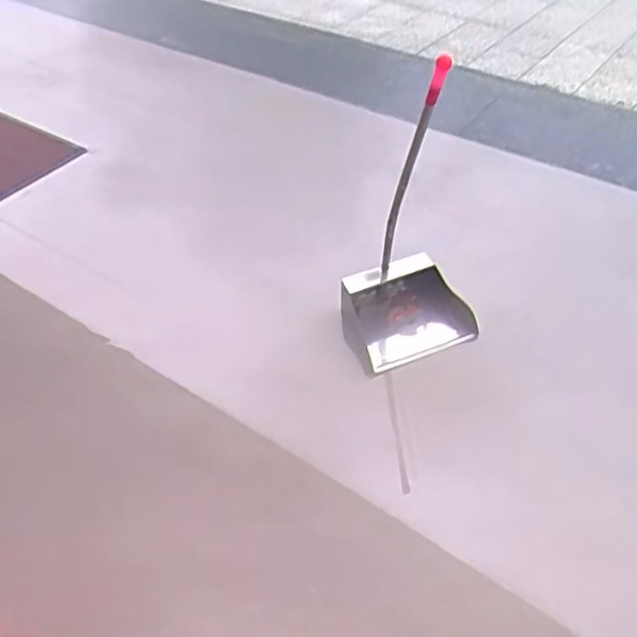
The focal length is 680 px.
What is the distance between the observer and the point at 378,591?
1.21 metres

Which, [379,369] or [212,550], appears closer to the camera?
[212,550]

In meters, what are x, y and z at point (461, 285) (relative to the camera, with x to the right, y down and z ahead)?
(0.418, -0.098, 1.985)

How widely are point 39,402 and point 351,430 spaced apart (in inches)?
28.74

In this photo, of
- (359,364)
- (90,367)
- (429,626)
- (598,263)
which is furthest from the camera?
(598,263)

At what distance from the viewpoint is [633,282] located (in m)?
2.09

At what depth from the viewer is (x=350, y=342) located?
1.75 m

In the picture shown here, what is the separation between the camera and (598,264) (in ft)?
6.78

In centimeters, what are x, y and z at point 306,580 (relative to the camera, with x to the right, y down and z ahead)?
(-2.2, 47.4, 122.9)

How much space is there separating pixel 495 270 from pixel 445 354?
502 millimetres

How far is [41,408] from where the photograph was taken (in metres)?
1.47

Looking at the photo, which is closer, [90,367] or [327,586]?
[327,586]

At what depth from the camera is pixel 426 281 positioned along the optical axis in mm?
1690

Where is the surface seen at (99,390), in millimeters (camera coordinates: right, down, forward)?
(-477, 156, 1475)

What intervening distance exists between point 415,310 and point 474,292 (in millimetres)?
384

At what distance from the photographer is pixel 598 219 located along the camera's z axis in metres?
2.06

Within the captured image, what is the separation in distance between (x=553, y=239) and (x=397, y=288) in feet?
2.08

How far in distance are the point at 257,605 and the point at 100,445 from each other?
45.1 cm

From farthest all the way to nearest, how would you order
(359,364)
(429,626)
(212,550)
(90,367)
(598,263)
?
(598,263) → (359,364) → (90,367) → (212,550) → (429,626)

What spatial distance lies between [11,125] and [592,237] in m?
2.13

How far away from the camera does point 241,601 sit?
1203mm

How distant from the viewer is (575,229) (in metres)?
2.05

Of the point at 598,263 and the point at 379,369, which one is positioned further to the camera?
the point at 598,263
